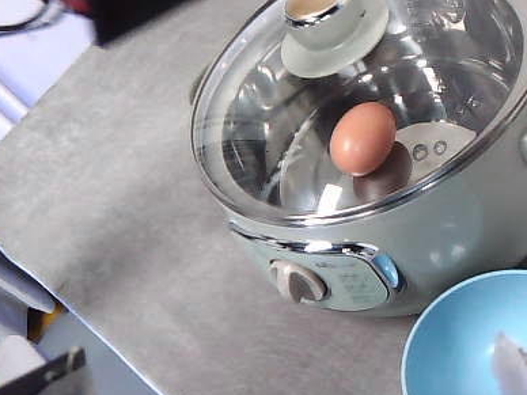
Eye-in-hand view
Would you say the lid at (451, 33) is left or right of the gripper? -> right
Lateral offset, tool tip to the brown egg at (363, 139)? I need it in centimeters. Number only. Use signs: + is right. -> 4.6
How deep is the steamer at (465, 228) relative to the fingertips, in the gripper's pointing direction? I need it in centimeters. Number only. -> 21.1
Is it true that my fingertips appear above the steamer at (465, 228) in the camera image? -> no
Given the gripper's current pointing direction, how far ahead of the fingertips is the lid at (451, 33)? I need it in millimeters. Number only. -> 333
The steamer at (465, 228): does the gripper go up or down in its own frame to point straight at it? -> down
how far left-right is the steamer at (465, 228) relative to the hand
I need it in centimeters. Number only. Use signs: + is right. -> 9.5
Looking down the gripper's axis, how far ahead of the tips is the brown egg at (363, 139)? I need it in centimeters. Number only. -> 31.2
